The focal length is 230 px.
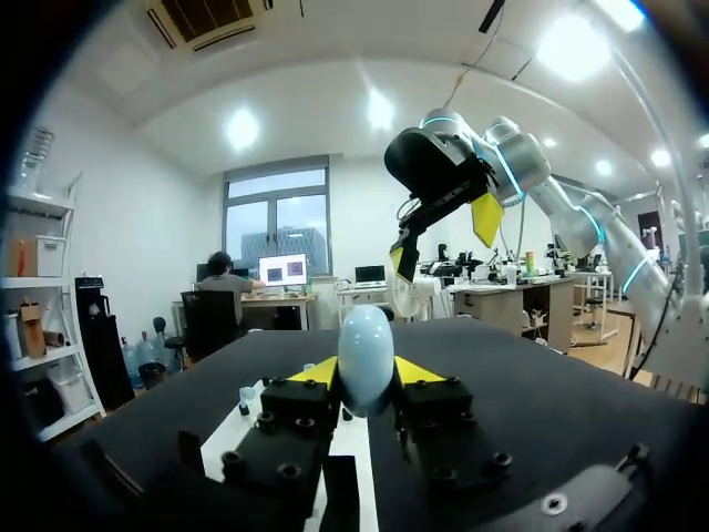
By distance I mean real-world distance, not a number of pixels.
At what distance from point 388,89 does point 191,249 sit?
9.245 ft

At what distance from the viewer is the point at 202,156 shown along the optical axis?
6.927 ft

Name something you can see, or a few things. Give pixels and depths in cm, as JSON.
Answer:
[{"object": "case", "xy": [366, 357], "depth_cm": 9.2}]

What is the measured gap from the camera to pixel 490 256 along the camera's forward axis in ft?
8.80

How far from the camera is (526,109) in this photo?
154.5cm

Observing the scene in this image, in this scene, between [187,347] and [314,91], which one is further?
[314,91]

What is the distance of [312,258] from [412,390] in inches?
115.40

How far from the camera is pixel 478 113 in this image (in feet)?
5.96

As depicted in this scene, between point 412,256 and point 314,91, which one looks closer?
point 412,256

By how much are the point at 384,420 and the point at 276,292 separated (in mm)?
2326

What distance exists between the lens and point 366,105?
1848 mm

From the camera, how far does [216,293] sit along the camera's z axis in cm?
140.3

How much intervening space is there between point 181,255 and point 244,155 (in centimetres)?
145.0

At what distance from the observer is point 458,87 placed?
1.48 metres

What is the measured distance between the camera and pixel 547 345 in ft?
4.35

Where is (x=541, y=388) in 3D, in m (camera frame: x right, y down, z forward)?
(0.217, 0.145, 0.198)

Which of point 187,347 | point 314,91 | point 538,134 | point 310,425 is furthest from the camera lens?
point 538,134

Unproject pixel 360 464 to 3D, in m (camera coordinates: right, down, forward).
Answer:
(-0.003, 0.153, 0.137)
